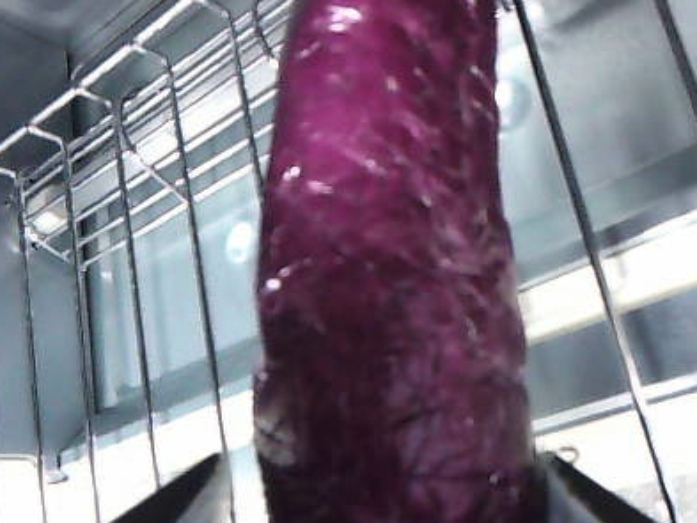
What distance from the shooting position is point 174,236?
294 millimetres

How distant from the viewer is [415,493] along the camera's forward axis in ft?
0.337

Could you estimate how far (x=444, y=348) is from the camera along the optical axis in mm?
108

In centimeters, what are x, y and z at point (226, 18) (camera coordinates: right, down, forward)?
(-4.2, -8.3, 28.4)

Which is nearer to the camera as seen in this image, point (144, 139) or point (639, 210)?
point (639, 210)

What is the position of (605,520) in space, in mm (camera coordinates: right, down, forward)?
(34, 34, 103)

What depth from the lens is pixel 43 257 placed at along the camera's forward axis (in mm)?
294

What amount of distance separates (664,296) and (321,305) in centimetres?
12.5

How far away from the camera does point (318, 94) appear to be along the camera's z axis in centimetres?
12.2

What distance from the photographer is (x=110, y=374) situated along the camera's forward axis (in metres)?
0.288

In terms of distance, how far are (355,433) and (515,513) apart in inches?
0.99

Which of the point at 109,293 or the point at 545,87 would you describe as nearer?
the point at 545,87

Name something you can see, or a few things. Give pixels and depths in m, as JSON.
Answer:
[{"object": "eggplant", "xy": [394, 339], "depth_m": 0.108}]

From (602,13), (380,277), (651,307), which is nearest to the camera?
(380,277)

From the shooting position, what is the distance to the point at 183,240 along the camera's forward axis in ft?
0.957

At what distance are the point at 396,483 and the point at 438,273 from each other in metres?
0.029

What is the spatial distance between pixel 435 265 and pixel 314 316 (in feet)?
0.060

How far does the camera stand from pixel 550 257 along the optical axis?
22.0 cm
